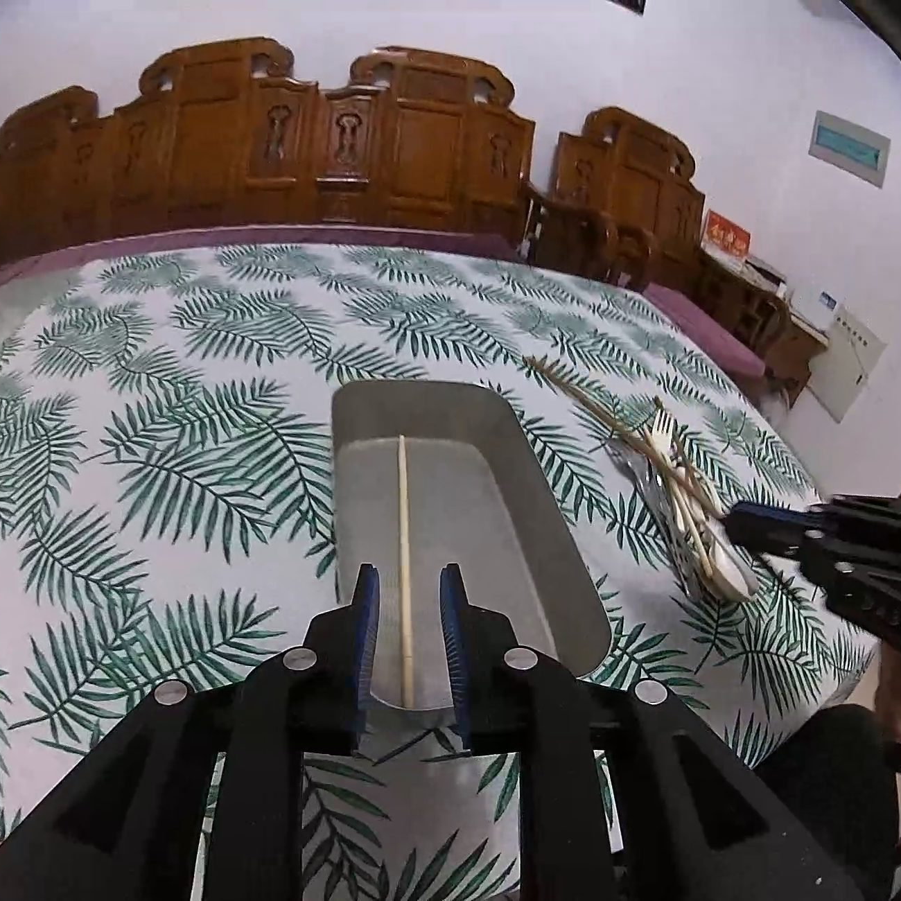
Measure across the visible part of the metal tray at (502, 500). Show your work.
True size ~ 13.5 cm
Edge pixels: (337, 576), (554, 498)
Apparent size = sqrt((554 - 337)**2 + (576 - 498)**2) = 231 px
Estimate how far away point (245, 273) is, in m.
0.53
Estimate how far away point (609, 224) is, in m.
0.76
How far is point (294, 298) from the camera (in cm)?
48.4
